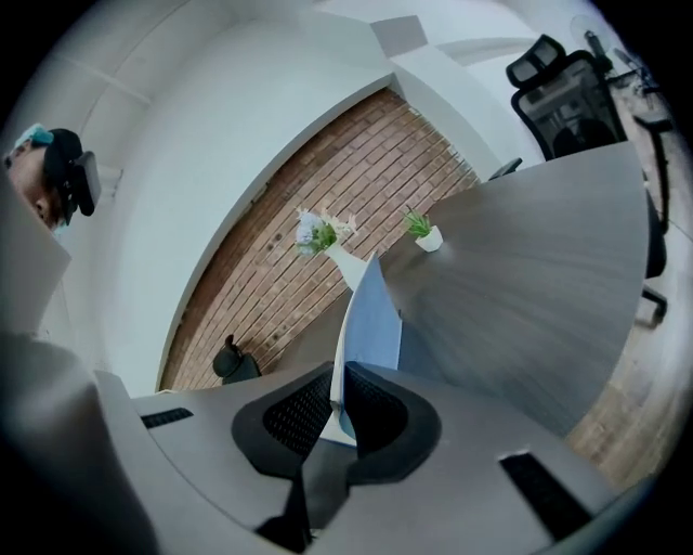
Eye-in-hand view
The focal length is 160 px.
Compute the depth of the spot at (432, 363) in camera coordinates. 0.180 m
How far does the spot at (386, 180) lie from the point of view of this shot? 0.730 m
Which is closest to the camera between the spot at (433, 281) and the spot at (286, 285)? the spot at (433, 281)
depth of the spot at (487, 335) 0.144 m
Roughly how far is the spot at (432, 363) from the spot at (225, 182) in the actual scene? 0.980 m
